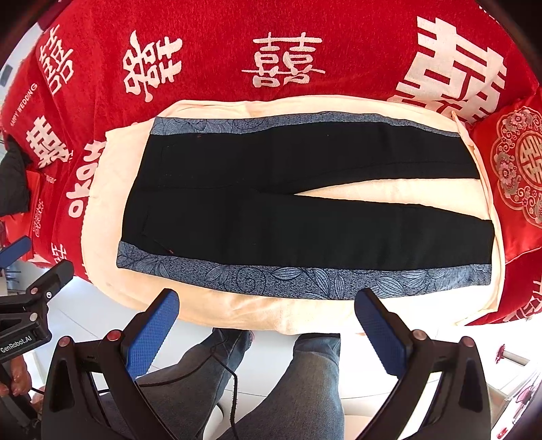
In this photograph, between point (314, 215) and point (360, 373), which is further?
point (360, 373)

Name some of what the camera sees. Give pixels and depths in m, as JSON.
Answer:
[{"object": "towel", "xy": [112, 190], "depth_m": 0.437}]

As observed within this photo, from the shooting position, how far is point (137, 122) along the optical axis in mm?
485

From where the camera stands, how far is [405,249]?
30.4cm

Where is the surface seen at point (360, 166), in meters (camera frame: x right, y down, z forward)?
(0.174, -0.121, 0.347)

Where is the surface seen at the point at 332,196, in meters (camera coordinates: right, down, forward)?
(0.114, -0.060, 0.348)

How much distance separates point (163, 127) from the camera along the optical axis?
419mm

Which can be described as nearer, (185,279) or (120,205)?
(185,279)

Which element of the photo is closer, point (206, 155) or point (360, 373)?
point (206, 155)

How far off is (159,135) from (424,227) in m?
0.608

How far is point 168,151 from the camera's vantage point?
0.411 meters

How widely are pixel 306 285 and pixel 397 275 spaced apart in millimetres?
163

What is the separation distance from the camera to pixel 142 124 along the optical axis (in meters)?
0.473

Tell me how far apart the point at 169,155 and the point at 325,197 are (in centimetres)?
34.3

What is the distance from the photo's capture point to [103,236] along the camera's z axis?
1.365ft

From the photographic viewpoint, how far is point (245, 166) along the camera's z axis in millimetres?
387

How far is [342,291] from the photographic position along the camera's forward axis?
31.7cm

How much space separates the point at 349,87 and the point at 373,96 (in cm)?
6.8
